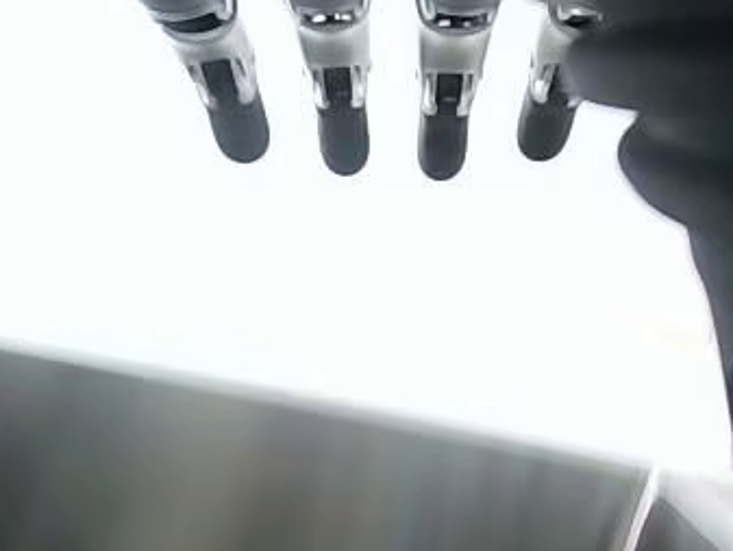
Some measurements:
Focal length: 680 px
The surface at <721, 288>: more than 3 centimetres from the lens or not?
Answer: yes
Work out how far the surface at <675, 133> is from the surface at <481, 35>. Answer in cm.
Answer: 10.5
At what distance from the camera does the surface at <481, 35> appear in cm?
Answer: 15.9
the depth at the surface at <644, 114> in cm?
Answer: 6.5
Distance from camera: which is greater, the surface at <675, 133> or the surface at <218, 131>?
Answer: surface at <218, 131>
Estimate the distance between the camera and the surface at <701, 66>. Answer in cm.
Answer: 5.7
